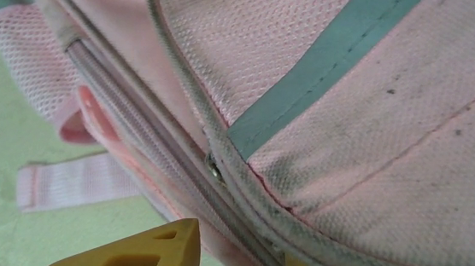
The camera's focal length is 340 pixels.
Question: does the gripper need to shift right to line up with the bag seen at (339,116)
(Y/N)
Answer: Y.

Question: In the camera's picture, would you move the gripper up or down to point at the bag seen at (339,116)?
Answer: Up.

